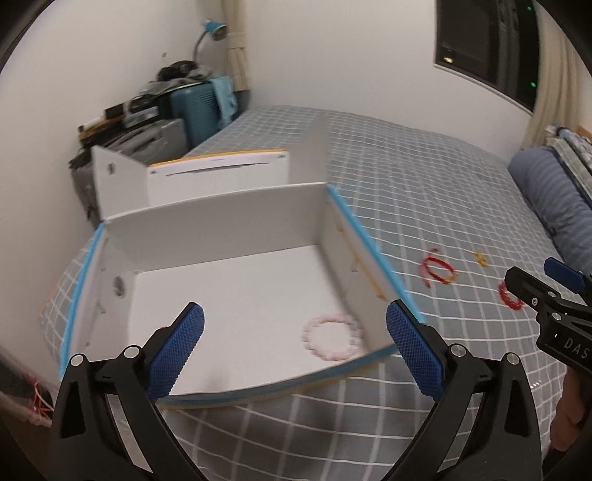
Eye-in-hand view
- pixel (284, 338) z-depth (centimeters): 26.7
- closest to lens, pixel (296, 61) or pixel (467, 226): pixel (467, 226)
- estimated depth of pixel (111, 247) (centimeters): 24.9
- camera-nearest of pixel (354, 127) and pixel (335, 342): pixel (335, 342)
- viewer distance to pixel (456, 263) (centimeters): 36.3
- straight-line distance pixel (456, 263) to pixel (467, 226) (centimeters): 19.1
